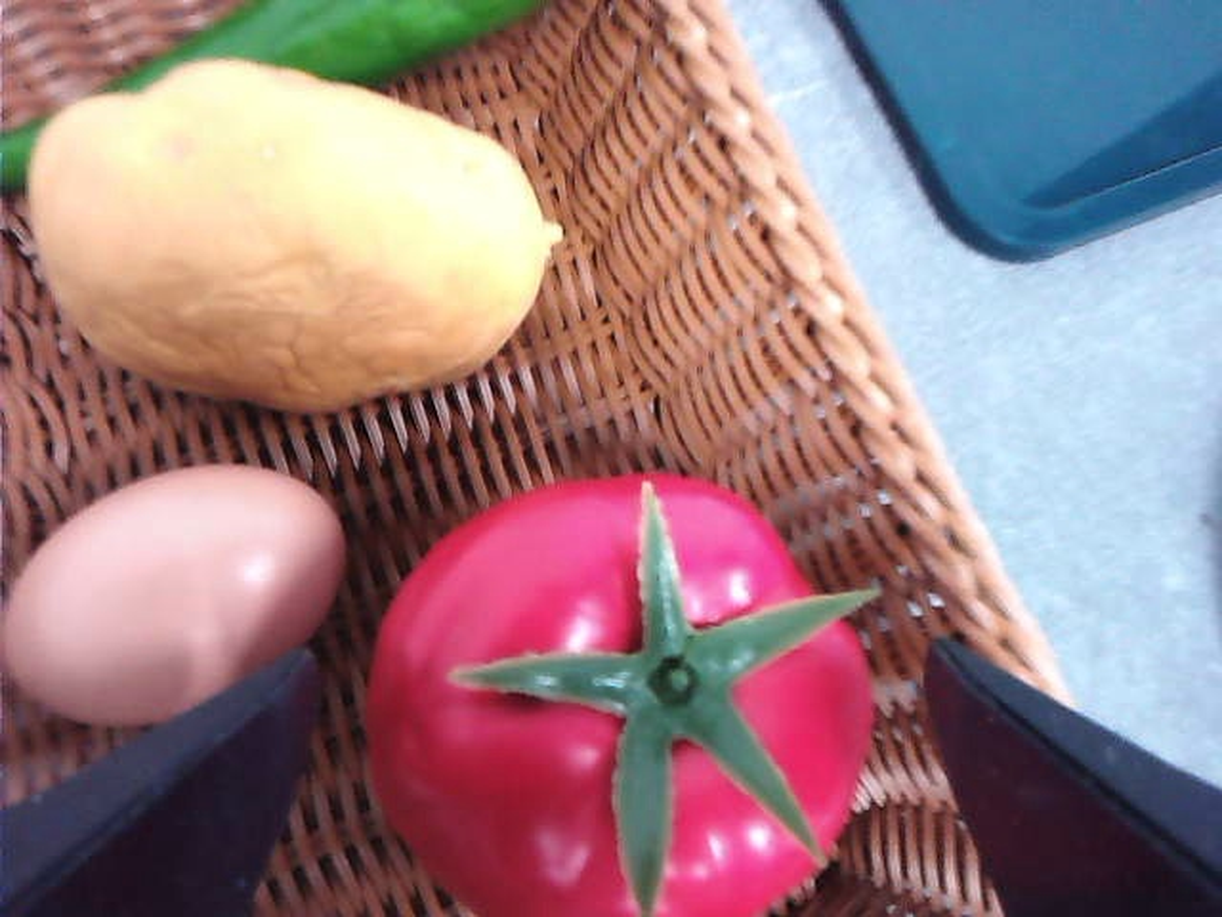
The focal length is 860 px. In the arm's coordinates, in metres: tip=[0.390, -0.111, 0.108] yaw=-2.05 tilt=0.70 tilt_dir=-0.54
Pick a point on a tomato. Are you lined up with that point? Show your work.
Tomato: at (499, 784)
Going straight down, the gripper lands at: (632, 667)
Offset right in the image ≈ -0.018 m
Offset up in the image ≈ -0.015 m
Image right, in the arm's axes = (cos(yaw), sin(yaw)) = (cos(-2.05), sin(-2.05)) = (-0.461, -0.887)
Image up, in the arm's axes = (-sin(yaw), cos(yaw)) = (0.887, -0.461)
Move = offset right × image right + offset up × image up = -0.018 × (-0.461, -0.887) + (-0.015) × (0.887, -0.461) = (-0.005, 0.023) m
New position = tip + move = (0.390, -0.111) + (-0.005, 0.023) = (0.385, -0.088) m
Distance to move = √((-0.005)² + 0.023²) = 0.024 m
Lined up (within 0.02 m)? 0.024 ≥ 0.02, so no
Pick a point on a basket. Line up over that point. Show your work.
Basket: at (701, 339)
Going straight down, the gripper lands at: (632, 667)
Offset right in the image ≈ 0.018 m
Offset up in the image ≈ 0.076 m
Image right, in the arm's axes = (cos(yaw), sin(yaw)) = (cos(-2.05), sin(-2.05)) = (-0.461, -0.887)
Image up, in the arm's axes = (-sin(yaw), cos(yaw)) = (0.887, -0.461)
Move = offset right × image right + offset up × image up = 0.018 × (-0.461, -0.887) + 0.076 × (0.887, -0.461) = (0.059, -0.051) m
New position = tip + move = (0.390, -0.111) + (0.059, -0.051) = (0.449, -0.162) m
Distance to move = √(0.059² + (-0.051)²) = 0.078 m
Lined up to begin with (within 0.02 m)? 0.078 ≥ 0.02, so no
